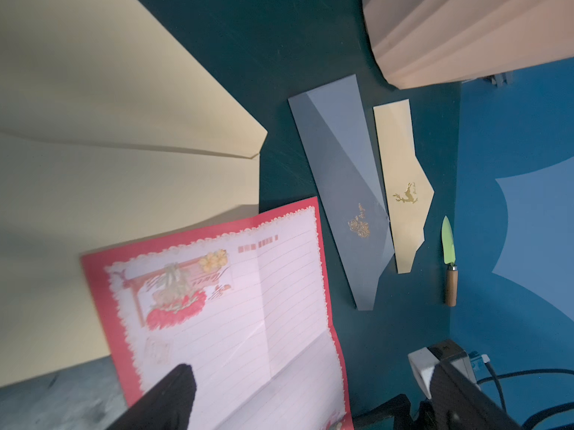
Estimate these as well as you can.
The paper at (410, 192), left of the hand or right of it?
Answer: Right.
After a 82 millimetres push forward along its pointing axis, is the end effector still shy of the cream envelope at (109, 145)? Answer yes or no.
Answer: No.
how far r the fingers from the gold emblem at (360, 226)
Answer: 14.7 centimetres.
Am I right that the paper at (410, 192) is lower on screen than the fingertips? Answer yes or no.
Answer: No.
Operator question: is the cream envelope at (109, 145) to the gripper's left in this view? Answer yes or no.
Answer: Yes.
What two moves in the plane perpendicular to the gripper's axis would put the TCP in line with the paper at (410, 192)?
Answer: 12.4 centimetres to the right and 2.5 centimetres down.
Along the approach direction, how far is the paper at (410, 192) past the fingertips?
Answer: 23.6 centimetres.
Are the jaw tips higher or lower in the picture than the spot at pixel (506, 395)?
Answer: Higher.
